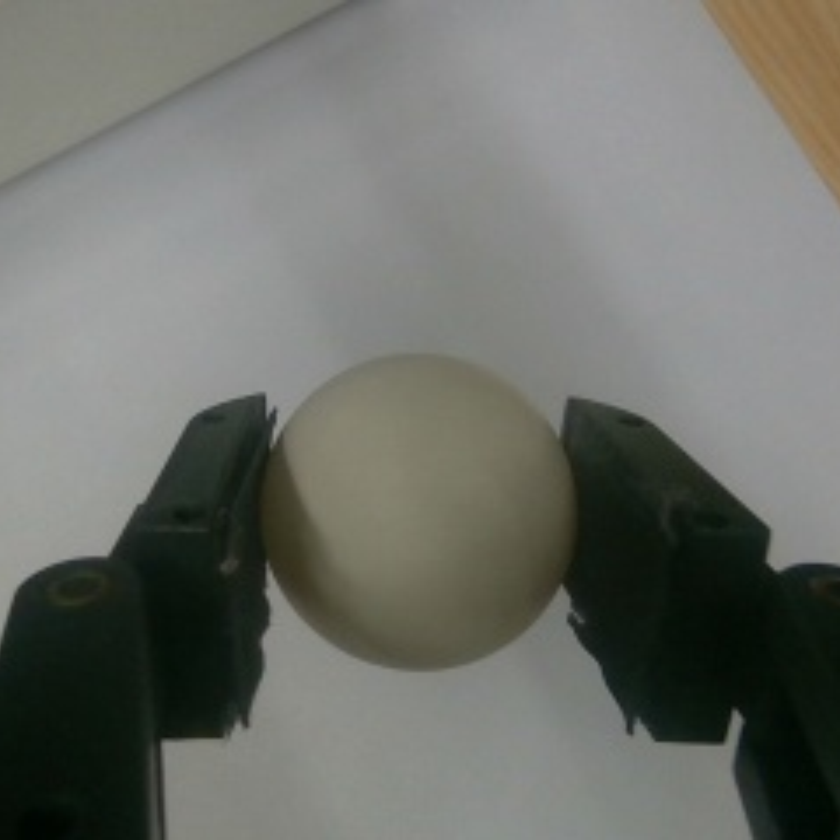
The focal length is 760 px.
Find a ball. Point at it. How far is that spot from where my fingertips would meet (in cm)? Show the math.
Where the fingertips would meet: at (397, 478), depth ~ 11.2 cm
Ball: at (418, 498), depth ~ 9.0 cm
Ahead = object depth - fingertip depth = 9.0 - 11.2 = -2.2 cm
Right of the fingertips ~ 0.1 cm
Down from the fingertips ~ 0.1 cm
Straight-line distance = sqrt(ahead**2 + right**2 + down**2) = sqrt((-2.2)**2 + 0.1**2 + 0.1**2) = 2.2 cm
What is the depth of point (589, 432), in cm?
9.8
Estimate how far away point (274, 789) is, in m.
0.271
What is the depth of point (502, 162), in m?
0.301
